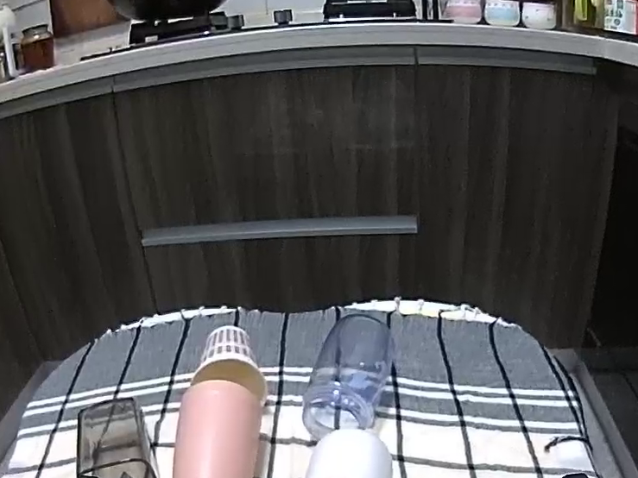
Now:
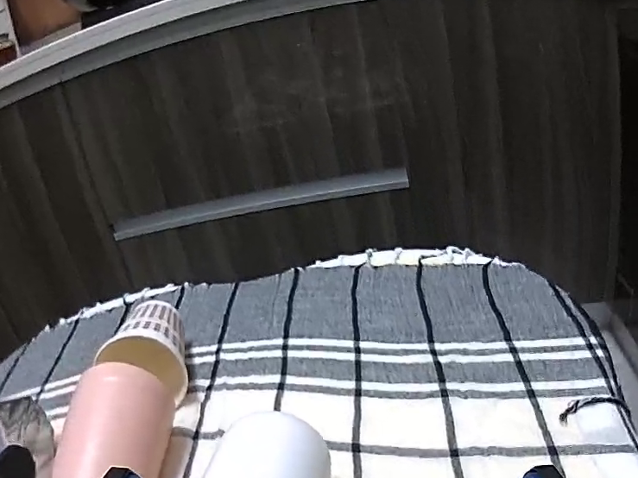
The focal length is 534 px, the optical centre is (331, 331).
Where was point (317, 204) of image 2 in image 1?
[333, 238]
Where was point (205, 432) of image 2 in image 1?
[280, 438]
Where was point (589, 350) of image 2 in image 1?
[566, 401]
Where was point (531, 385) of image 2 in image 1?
[524, 423]
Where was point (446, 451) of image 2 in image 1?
[465, 465]
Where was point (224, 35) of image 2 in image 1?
[273, 76]
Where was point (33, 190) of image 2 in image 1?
[68, 188]
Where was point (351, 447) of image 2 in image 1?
[397, 457]
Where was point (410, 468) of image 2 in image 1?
[440, 475]
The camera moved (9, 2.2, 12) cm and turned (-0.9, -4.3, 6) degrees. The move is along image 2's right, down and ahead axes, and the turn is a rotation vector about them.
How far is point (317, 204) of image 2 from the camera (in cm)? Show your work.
Same point in image 1: (333, 238)
Lens distortion: small
With the camera's turn undone = (333, 238) rotated by (0.9, 4.3, -6) degrees = (363, 227)
Disparity in x = 363 − 317 = 46 px
Pixels from centre = 363 − 331 = 32 px
Depth = (focal length × move right − pixels from centre × move ahead) ÷ disparity = (534 × 9 − 32 × 12) ÷ 46 = (4806 − 384) ÷ 46 = 4422 ÷ 46 = 96.1 cm
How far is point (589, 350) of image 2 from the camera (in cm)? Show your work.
Same point in image 1: (566, 401)
Lens distortion: too large to triangulate
Depth ≈ 36.0 cm
